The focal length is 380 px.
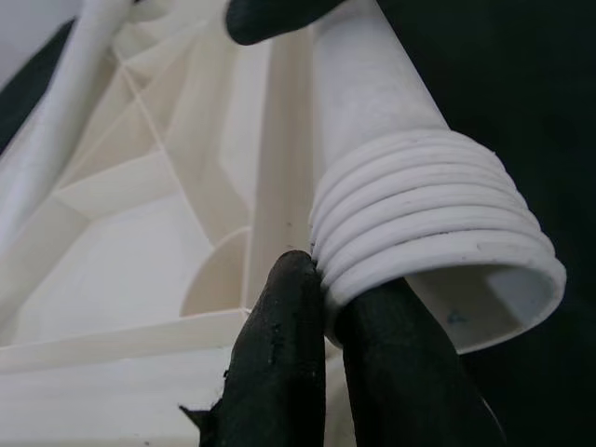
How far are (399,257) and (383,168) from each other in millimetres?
20

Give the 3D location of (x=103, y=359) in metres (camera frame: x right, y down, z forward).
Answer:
(-0.092, 0.062, 0.175)

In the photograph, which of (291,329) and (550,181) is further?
(550,181)

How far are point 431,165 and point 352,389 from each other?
0.143ft

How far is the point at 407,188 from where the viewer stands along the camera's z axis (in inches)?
2.80

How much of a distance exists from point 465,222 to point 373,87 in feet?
0.22

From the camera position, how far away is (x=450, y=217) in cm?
6.5

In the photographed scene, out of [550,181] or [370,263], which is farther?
[550,181]

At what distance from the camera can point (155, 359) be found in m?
0.16

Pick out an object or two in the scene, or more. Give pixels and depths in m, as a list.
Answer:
- leg [410,196]: 0.069 m

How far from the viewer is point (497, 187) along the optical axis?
7.3cm

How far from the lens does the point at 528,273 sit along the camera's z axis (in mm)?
74

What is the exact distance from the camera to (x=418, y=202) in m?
0.07

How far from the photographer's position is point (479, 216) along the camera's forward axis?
2.56 inches

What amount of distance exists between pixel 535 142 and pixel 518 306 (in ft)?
0.42

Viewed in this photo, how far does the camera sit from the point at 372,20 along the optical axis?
0.15 metres

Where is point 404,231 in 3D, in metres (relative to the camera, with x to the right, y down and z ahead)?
(0.018, 0.001, 0.066)

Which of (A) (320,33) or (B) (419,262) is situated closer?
(B) (419,262)
